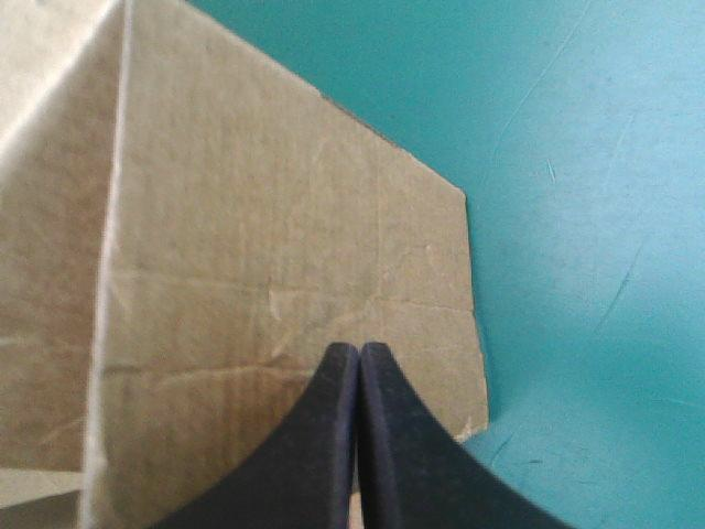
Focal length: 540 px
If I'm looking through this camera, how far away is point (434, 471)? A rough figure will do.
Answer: 7 cm
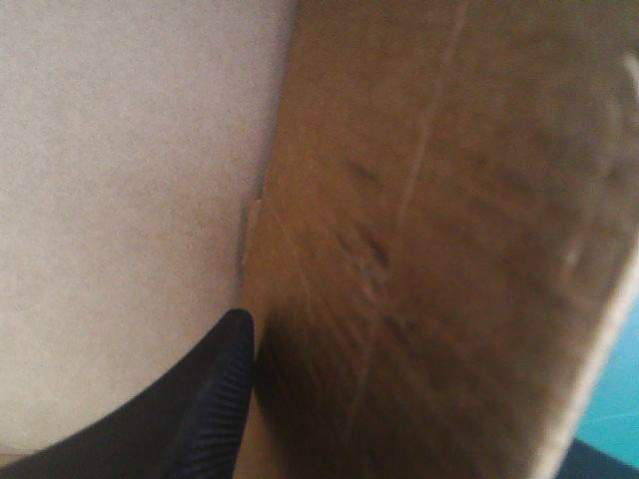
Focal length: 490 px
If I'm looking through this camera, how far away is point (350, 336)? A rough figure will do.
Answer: 9 cm
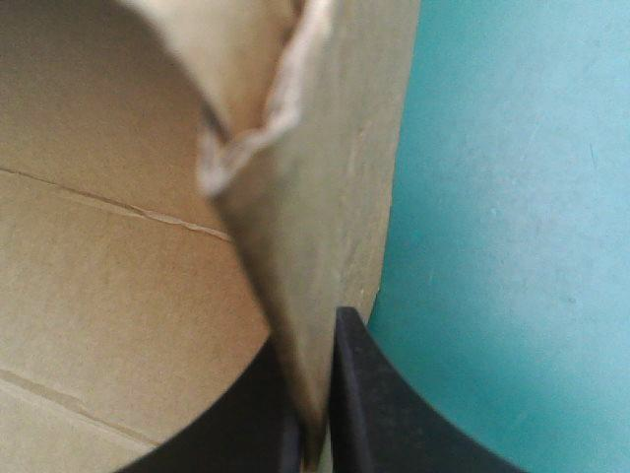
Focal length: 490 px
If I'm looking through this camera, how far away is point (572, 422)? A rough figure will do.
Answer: 19 cm
